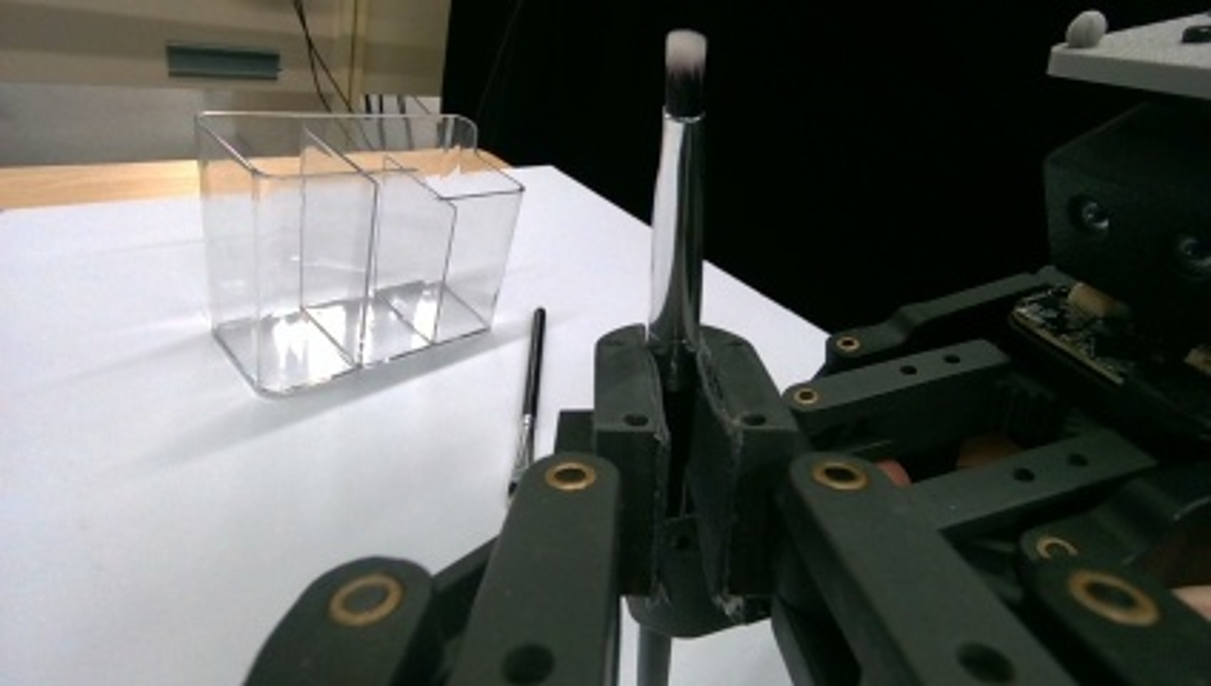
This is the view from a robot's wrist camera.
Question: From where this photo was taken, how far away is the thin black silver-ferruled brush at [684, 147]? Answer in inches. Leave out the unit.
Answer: 3.4

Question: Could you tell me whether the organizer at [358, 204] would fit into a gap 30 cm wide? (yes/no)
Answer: Yes

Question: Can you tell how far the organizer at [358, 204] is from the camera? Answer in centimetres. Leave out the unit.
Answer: 24.1

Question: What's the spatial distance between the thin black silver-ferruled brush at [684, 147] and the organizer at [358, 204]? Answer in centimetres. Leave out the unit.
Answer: 19.0

